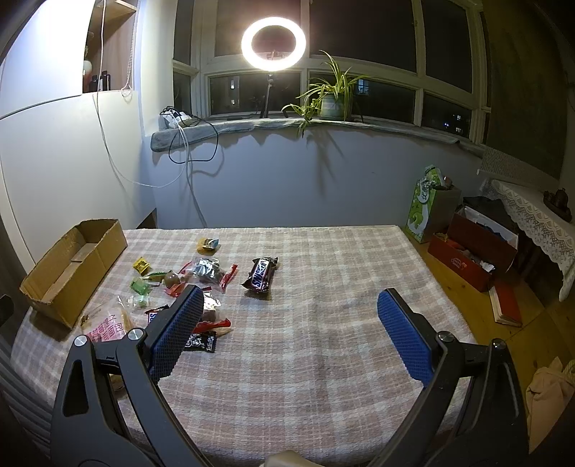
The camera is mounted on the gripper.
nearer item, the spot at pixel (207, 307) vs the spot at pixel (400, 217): spot at pixel (207, 307)
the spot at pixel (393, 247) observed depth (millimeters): 391
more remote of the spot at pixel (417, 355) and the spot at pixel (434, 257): spot at pixel (434, 257)
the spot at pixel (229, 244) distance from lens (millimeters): 407
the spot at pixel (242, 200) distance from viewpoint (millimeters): 846
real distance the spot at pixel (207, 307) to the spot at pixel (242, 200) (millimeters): 636
